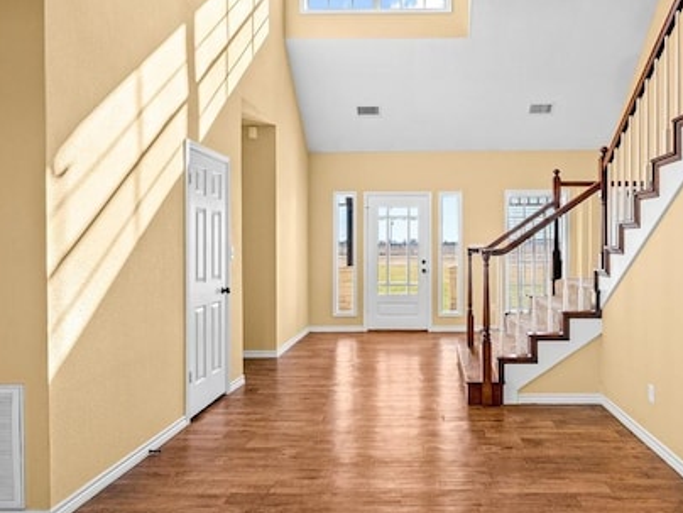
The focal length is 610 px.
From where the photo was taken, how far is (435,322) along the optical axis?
8.88 metres

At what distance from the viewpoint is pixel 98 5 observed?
11.2 feet

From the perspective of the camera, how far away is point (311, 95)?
26.3ft

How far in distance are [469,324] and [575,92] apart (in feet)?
11.5

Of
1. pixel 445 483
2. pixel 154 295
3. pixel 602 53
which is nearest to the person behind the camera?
pixel 445 483

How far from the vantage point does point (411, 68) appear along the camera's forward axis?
294 inches

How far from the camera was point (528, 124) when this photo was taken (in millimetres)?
8005

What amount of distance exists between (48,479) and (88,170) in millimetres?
1522

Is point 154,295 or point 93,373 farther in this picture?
point 154,295

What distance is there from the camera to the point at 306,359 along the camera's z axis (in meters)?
6.91

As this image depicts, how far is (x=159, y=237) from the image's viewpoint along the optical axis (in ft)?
13.7

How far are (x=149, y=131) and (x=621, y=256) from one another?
331 cm

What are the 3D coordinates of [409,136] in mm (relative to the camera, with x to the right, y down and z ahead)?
(987, -1708, 8518)

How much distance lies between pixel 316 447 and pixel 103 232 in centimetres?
182

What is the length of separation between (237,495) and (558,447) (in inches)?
76.6

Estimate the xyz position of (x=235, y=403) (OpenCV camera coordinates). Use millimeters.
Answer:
(-840, 1198, 5155)

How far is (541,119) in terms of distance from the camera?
7882mm

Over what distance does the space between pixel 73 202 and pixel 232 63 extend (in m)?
2.77

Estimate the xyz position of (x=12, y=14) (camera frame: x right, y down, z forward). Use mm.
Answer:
(-1525, -1139, 3033)

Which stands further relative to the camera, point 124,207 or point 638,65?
point 638,65

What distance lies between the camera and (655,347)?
3.57m

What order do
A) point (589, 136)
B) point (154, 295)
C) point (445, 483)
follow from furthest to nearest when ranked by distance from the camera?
point (589, 136) > point (154, 295) > point (445, 483)

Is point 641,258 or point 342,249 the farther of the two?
point 342,249
